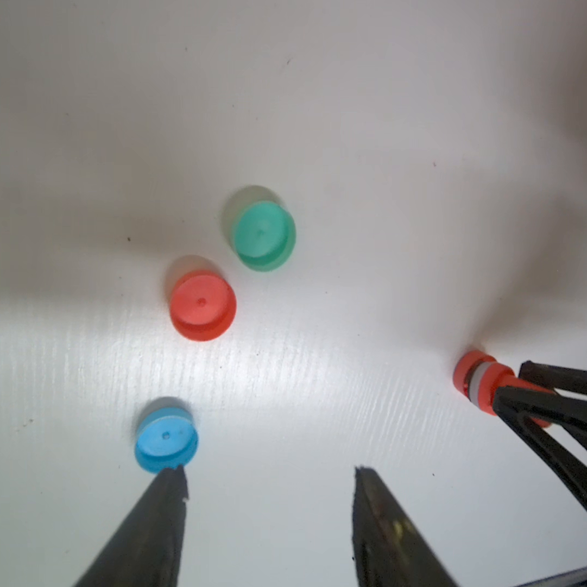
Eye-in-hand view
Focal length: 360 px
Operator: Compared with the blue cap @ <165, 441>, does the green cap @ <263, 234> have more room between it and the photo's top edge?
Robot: No.
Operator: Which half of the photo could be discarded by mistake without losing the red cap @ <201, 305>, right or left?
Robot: Right.
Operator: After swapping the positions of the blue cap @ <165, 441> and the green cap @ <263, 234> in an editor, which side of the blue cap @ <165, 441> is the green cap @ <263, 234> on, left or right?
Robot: Left.
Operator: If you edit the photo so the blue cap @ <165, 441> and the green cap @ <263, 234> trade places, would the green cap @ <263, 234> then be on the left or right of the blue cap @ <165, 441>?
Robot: Left.
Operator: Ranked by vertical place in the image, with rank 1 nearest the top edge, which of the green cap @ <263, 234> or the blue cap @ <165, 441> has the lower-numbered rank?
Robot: The green cap.
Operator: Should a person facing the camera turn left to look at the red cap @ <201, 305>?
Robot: No.
